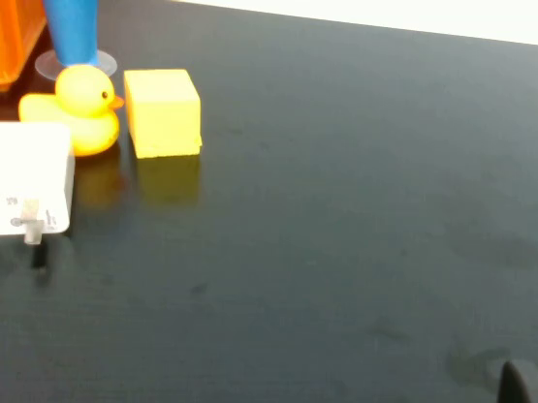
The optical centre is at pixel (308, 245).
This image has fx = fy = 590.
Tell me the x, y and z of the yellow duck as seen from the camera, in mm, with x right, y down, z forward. [-122, -73, 322]
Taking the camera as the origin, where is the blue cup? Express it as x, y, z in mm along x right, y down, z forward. [-152, -137, 384]
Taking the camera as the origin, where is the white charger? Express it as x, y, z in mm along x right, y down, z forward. [-125, -25, 270]
